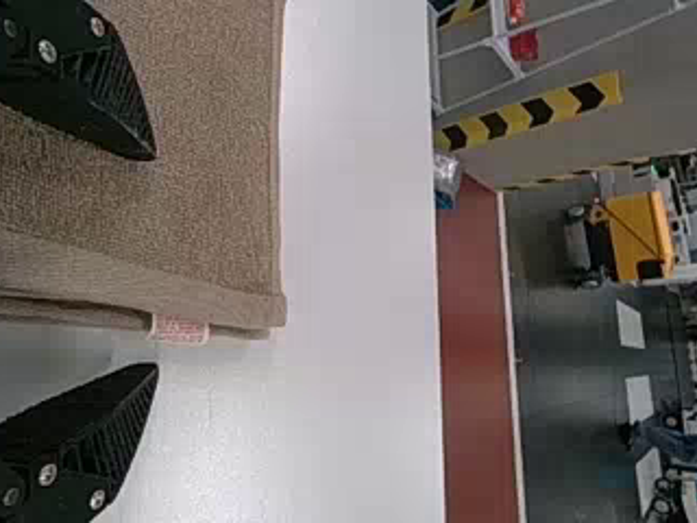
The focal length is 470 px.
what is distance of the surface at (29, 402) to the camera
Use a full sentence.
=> The image puts the surface at (29, 402) at a depth of 165 millimetres.
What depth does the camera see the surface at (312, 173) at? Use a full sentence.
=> The image puts the surface at (312, 173) at a depth of 300 millimetres.
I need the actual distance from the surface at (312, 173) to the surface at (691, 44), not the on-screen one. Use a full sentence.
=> Between the surface at (312, 173) and the surface at (691, 44), the distance is 1968 millimetres.
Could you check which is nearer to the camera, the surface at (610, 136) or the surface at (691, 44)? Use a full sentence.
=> When the surface at (610, 136) and the surface at (691, 44) are compared by distance to the camera, the closer is the surface at (691, 44).
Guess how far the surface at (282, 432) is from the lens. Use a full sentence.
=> The distance from the camera to the surface at (282, 432) is 252 millimetres.
